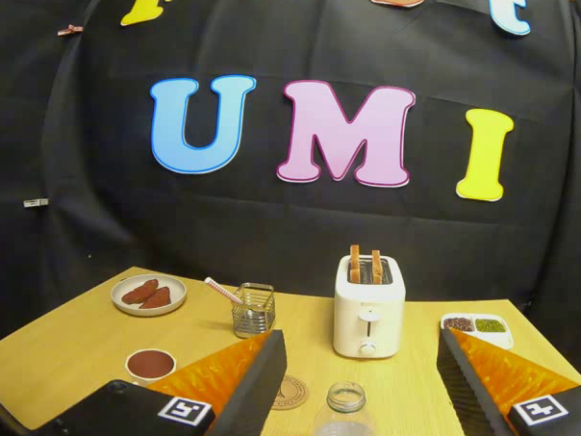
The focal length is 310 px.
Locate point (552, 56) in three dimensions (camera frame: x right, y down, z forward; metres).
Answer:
(0.786, -0.605, 0.607)

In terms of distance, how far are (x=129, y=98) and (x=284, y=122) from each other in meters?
0.521

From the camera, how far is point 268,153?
78.1 centimetres

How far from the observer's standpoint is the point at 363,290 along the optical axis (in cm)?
48.0

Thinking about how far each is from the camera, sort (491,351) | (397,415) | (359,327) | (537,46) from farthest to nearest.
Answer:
(537,46)
(359,327)
(397,415)
(491,351)

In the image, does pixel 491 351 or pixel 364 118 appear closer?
pixel 491 351

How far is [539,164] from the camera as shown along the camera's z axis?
0.683 meters

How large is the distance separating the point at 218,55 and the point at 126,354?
835 mm

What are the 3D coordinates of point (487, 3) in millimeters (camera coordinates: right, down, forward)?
(548, -778, 610)

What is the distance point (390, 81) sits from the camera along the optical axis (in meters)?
0.699

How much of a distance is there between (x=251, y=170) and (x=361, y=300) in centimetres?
48.3

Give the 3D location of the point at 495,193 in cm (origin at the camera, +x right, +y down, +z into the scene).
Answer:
(54.4, -7.3, 71.3)

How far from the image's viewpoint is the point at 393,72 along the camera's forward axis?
694mm

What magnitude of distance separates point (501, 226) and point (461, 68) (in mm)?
524

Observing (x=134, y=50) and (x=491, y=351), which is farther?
(x=134, y=50)

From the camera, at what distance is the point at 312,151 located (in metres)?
0.761

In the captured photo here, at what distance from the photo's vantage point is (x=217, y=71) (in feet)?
2.499

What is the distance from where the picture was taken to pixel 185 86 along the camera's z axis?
787 mm

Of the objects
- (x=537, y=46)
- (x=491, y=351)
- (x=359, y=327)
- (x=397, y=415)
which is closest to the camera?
(x=491, y=351)

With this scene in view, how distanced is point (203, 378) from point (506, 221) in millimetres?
885

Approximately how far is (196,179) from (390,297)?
61.2cm

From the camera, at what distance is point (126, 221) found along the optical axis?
2.987 feet

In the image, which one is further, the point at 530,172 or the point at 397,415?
the point at 530,172
